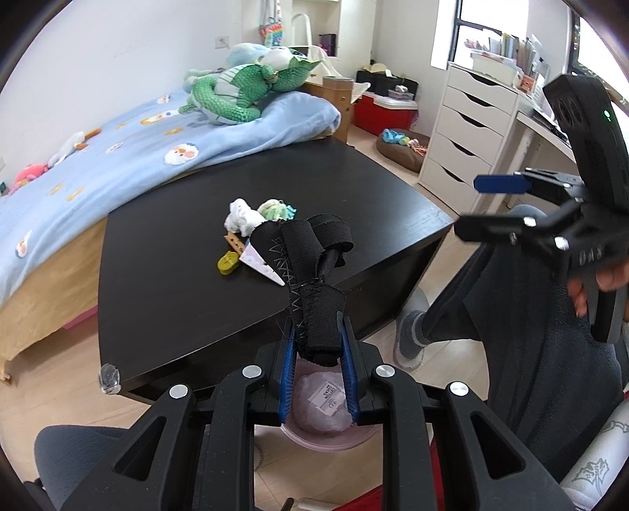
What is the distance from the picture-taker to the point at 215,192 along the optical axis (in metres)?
0.406

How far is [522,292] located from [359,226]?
0.244 m

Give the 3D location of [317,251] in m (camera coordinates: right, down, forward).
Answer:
(0.000, -0.007, 0.113)

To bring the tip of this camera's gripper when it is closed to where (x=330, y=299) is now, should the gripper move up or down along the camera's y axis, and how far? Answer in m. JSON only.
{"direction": "up", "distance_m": 0.020}

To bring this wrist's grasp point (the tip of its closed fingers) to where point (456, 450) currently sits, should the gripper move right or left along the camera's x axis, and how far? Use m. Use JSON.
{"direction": "right", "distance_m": 0.039}

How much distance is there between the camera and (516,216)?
0.095 metres

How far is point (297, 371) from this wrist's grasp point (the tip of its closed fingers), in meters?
0.416

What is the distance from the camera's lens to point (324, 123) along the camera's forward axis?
0.522 metres

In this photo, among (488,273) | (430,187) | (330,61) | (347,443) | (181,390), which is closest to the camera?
(181,390)

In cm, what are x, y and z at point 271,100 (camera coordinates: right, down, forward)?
(-14.0, -50.1, 59.6)

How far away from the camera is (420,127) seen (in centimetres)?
149.5

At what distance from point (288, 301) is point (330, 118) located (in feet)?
1.573

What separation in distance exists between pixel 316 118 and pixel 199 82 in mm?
347

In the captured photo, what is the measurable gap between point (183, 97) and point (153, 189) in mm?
1037

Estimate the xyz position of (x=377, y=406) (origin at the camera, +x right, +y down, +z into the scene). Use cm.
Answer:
(1.9, 4.4, 6.6)

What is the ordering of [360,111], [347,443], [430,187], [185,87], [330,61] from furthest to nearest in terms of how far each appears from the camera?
[360,111], [330,61], [430,187], [185,87], [347,443]

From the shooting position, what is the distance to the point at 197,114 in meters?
0.717

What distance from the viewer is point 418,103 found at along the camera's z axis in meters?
1.373

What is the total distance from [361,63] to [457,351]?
1912 mm

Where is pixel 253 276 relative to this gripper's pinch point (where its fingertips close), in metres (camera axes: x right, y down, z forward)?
(-0.078, -0.023, 0.161)

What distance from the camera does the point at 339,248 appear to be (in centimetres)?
12.6

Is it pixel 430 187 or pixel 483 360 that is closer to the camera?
pixel 483 360

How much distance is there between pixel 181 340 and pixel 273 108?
599 mm

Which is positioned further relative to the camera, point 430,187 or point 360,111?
point 360,111

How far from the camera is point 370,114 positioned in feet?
4.727

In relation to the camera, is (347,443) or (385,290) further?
(385,290)

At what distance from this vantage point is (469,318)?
12.07 inches
